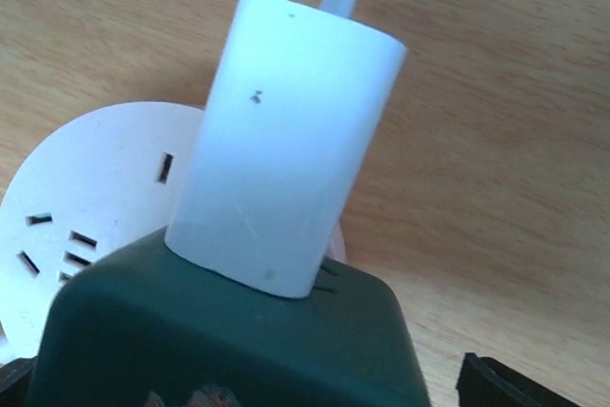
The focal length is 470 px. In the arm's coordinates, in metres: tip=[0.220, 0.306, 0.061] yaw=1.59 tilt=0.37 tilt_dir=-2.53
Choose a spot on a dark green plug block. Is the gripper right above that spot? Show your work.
Dark green plug block: pixel (189, 387)
Where the gripper would land: (253, 382)
Gap right in the picture ≈ -0.001 m
Gap up in the picture ≈ 0.018 m
Picture right, in the arm's axes = (cos(yaw), sin(yaw)) = (cos(1.59), sin(1.59)) = (-0.019, 1.000)
Picture up, in the arm's axes = (-sin(yaw), cos(yaw)) = (-1.000, -0.019)
Move = gap right * picture right + gap up * picture up = -0.001 * (-0.019, 1.000) + 0.018 * (-1.000, -0.019) = (-0.018, -0.001) m
Goal = tip + move = (0.220, 0.306) + (-0.018, -0.001) = (0.202, 0.305) m
Length of the move = sqrt((-0.018)^2 + (-0.001)^2) = 0.018 m
Lined up (within 0.02 m)? 0.018 < 0.02, so yes
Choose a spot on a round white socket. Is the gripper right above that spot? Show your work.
Round white socket: pixel (100, 185)
Where the gripper would land: (253, 382)
Gap right in the picture ≈ -0.046 m
Gap up in the picture ≈ 0.038 m
Picture right, in the arm's axes = (cos(yaw), sin(yaw)) = (cos(1.59), sin(1.59)) = (-0.019, 1.000)
Picture up, in the arm's axes = (-sin(yaw), cos(yaw)) = (-1.000, -0.019)
Move = gap right * picture right + gap up * picture up = -0.046 * (-0.019, 1.000) + 0.038 * (-1.000, -0.019) = (-0.037, -0.047) m
Goal = tip + move = (0.220, 0.306) + (-0.037, -0.047) = (0.183, 0.259) m
Length of the move = sqrt((-0.037)^2 + (-0.047)^2) = 0.060 m
Lined up (within 0.02 m)? 0.060 >= 0.02, so no
